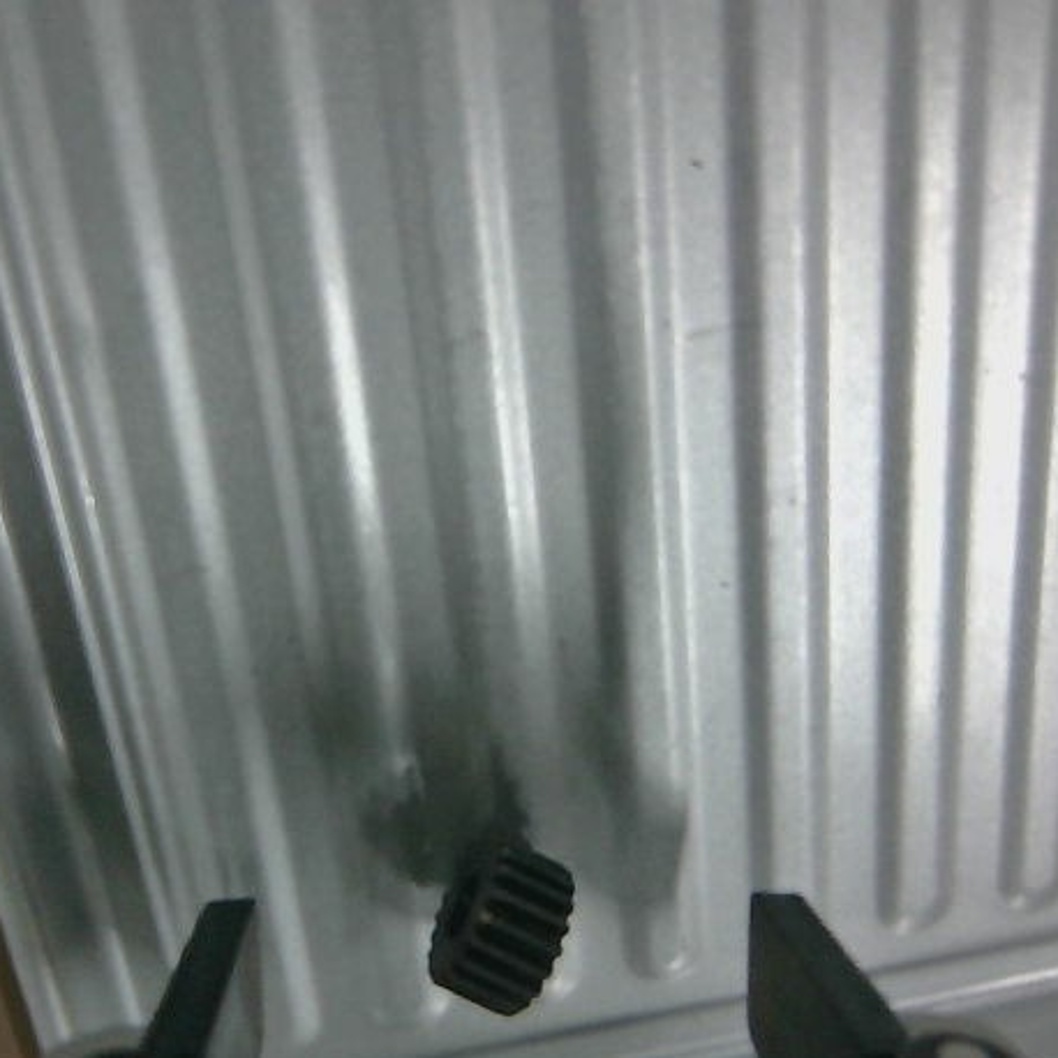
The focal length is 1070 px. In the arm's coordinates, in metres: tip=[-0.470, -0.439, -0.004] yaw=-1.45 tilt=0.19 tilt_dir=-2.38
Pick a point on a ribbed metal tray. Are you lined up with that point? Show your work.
Ribbed metal tray: pixel (403, 416)
Where the gripper would land: (499, 941)
Gap right in the picture ≈ -0.012 m
Gap up in the picture ≈ 0.079 m
Picture right, in the arm's axes = (cos(yaw), sin(yaw)) = (cos(-1.45), sin(-1.45)) = (0.121, -0.993)
Picture up, in the arm's axes = (-sin(yaw), cos(yaw)) = (0.993, 0.121)
Move = gap right · picture right + gap up · picture up = -0.012 · (0.121, -0.993) + 0.079 · (0.993, 0.121) = (0.077, 0.021) m
Goal = tip + move = (-0.470, -0.439) + (0.077, 0.021) = (-0.393, -0.418) m
Distance to move = √(0.077² + 0.021²) = 0.080 m
Lined up (within 0.02 m)? 0.080 ≥ 0.02, so no
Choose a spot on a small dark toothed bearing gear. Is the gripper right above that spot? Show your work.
Small dark toothed bearing gear: pixel (504, 913)
Where the gripper would land: (499, 941)
Gap right in the picture ≈ -0.001 m
Gap up in the picture ≈ 0.009 m
Picture right, in the arm's axes = (cos(yaw), sin(yaw)) = (cos(-1.45), sin(-1.45)) = (0.121, -0.993)
Picture up, in the arm's axes = (-sin(yaw), cos(yaw)) = (0.993, 0.121)
Move = gap right · picture right + gap up · picture up = -0.001 · (0.121, -0.993) + 0.009 · (0.993, 0.121) = (0.009, 0.002) m
Goal = tip + move = (-0.470, -0.439) + (0.009, 0.002) = (-0.461, -0.437) m
Distance to move = √(0.009² + 0.002²) = 0.009 m
Lined up (within 0.02 m)? 0.009 < 0.02, so yes
